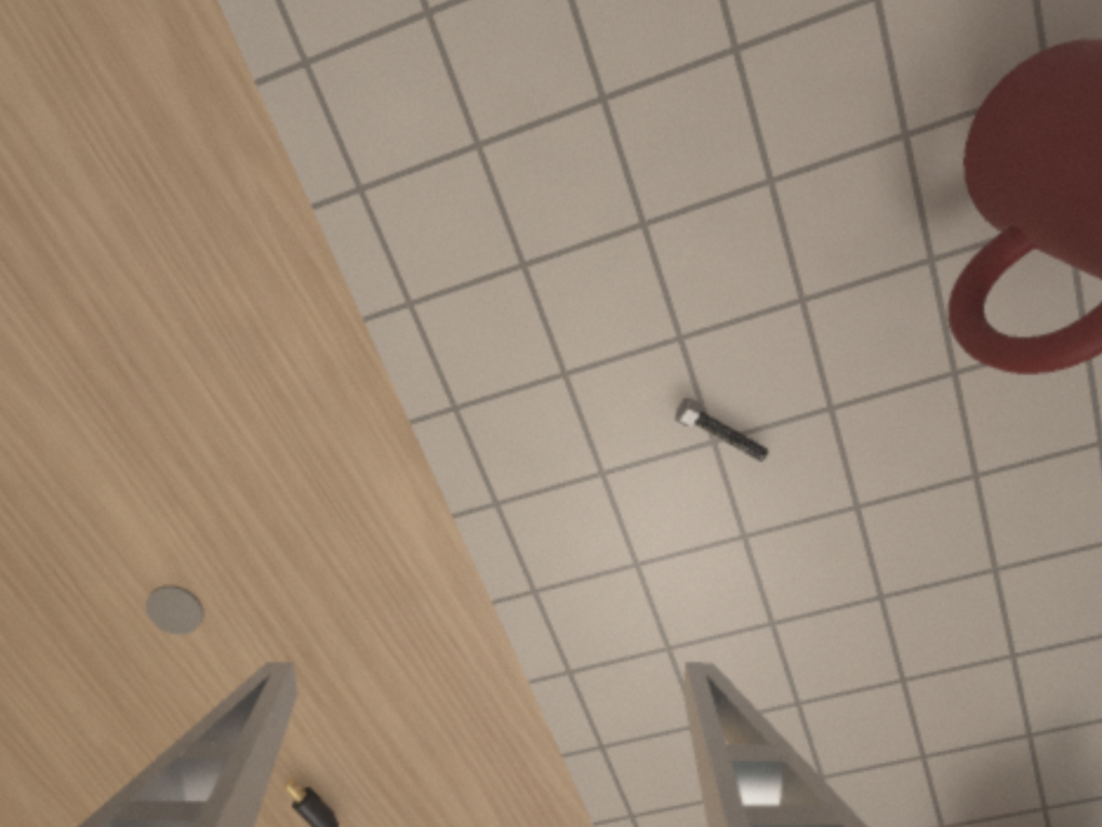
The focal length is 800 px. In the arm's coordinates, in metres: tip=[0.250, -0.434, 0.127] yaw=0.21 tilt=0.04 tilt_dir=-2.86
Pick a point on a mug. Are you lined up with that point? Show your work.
Mug: pixel (1079, 192)
Where the gripper would land: (542, 315)
Gap right in the image ≈ 0.139 m
Gap up in the image ≈ 0.056 m
Image right, in the arm's axes = (cos(yaw), sin(yaw)) = (cos(0.21), sin(0.21)) = (0.978, 0.208)
Image up, in the arm's axes = (-sin(yaw), cos(yaw)) = (-0.208, 0.978)
Move = gap right · image right + gap up · image up = 0.139 · (0.978, 0.208) + 0.056 · (-0.208, 0.978) = (0.124, 0.084) m
Goal = tip + move = (0.250, -0.434) + (0.124, 0.084) = (0.374, -0.350) m
Length of the move = √(0.124² + 0.084²) = 0.150 m
Lined up (within 0.02 m)? 0.150 ≥ 0.02, so no
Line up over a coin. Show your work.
Coin: pixel (175, 609)
Where the gripper would land: (542, 315)
Gap right in the image ≈ -0.162 m
Gap up in the image ≈ -0.135 m
Image right, in the arm's axes = (cos(yaw), sin(yaw)) = (cos(0.21), sin(0.21)) = (0.978, 0.208)
Image up, in the arm's axes = (-sin(yaw), cos(yaw)) = (-0.208, 0.978)
Move = gap right · image right + gap up · image up = -0.162 · (0.978, 0.208) + (-0.135) · (-0.208, 0.978) = (-0.130, -0.166) m
Goal = tip + move = (0.250, -0.434) + (-0.130, -0.166) = (0.120, -0.600) m
Length of the move = √((-0.130)² + (-0.166)²) = 0.211 m
Already lined up (within 0.02 m)? 0.211 ≥ 0.02, so no
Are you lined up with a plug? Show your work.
Plug: pixel (311, 809)
Where the gripper would land: (542, 315)
Gap right in the image ≈ -0.110 m
Gap up in the image ≈ -0.242 m
Image right, in the arm's axes = (cos(yaw), sin(yaw)) = (cos(0.21), sin(0.21)) = (0.978, 0.208)
Image up, in the arm's axes = (-sin(yaw), cos(yaw)) = (-0.208, 0.978)
Move = gap right · image right + gap up · image up = -0.110 · (0.978, 0.208) + (-0.242) · (-0.208, 0.978) = (-0.057, -0.260) m
Goal = tip + move = (0.250, -0.434) + (-0.057, -0.260) = (0.193, -0.694) m
Length of the move = √((-0.057)² + (-0.260)²) = 0.266 m
Lined up (within 0.02 m)? 0.266 ≥ 0.02, so no
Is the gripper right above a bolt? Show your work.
Bolt: pixel (724, 432)
Where the gripper would land: (542, 315)
Gap right in the image ≈ 0.067 m
Gap up in the image ≈ -0.043 m
Image right, in the arm's axes = (cos(yaw), sin(yaw)) = (cos(0.21), sin(0.21)) = (0.978, 0.208)
Image up, in the arm's axes = (-sin(yaw), cos(yaw)) = (-0.208, 0.978)
Move = gap right · image right + gap up · image up = 0.067 · (0.978, 0.208) + (-0.043) · (-0.208, 0.978) = (0.074, -0.028) m
Goal = tip + move = (0.250, -0.434) + (0.074, -0.028) = (0.324, -0.462) m
Length of the move = √(0.074² + (-0.028)²) = 0.079 m
Lined up (within 0.02 m)? 0.079 ≥ 0.02, so no
